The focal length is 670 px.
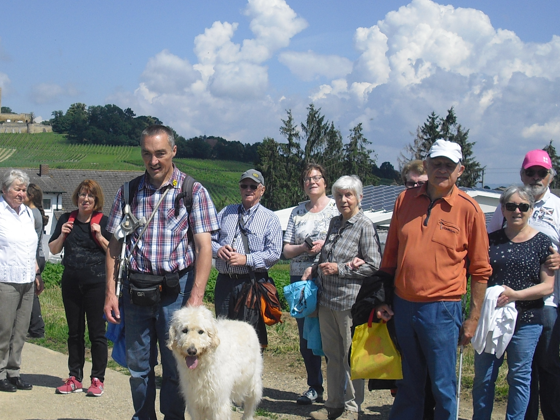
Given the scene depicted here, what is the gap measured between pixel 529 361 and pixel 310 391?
7.83 ft

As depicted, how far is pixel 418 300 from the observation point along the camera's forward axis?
4.73 metres

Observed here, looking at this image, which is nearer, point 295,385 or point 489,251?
point 489,251

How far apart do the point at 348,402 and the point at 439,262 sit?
7.18 ft

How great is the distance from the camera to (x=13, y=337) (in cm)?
703

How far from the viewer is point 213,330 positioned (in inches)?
186

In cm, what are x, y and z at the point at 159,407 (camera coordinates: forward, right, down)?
(597, -109, 178)

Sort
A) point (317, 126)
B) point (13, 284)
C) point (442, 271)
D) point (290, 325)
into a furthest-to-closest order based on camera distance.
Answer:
1. point (317, 126)
2. point (290, 325)
3. point (13, 284)
4. point (442, 271)

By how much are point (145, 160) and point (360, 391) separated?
3.13 m

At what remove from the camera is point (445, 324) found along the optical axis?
4691mm

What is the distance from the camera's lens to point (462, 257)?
4.77 m

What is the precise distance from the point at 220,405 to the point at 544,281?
2.83m

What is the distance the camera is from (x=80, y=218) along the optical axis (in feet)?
23.1

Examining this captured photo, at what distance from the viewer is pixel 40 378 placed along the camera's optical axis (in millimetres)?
7614

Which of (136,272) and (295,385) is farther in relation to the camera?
(295,385)

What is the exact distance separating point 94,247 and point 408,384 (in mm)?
3640

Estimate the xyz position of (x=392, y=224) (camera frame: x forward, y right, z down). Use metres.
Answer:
(5.24, 0.86, 0.11)

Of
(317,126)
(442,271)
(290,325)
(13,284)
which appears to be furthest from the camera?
(317,126)

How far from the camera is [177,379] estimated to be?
505cm

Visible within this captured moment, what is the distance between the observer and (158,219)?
5.04 metres

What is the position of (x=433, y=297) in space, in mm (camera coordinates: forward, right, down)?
(4678, 1049, 601)

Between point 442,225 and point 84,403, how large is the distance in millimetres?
3982

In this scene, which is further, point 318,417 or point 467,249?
point 318,417
